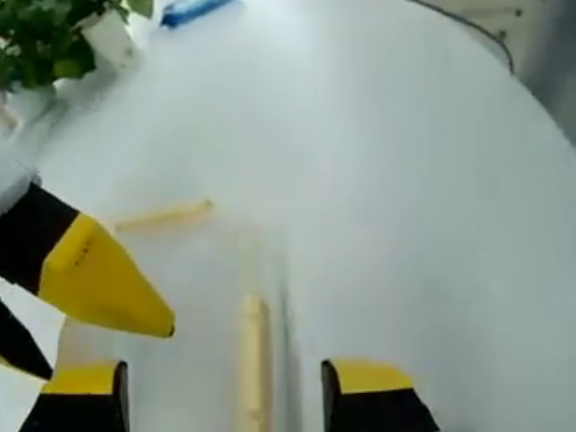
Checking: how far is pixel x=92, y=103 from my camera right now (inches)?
20 inches

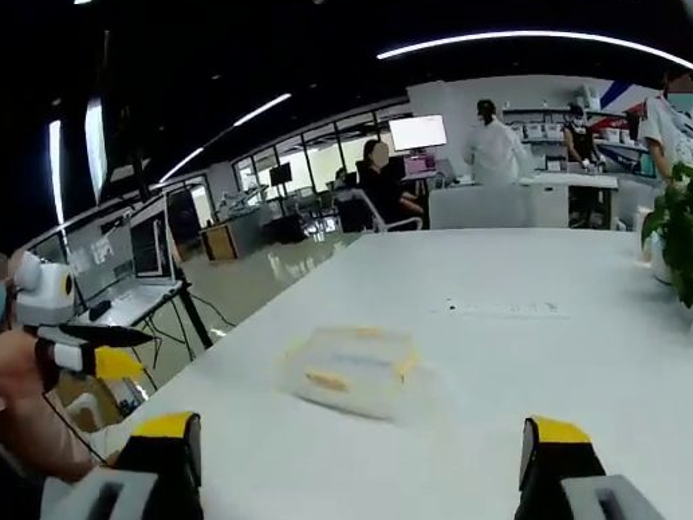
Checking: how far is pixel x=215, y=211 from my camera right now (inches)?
221 inches

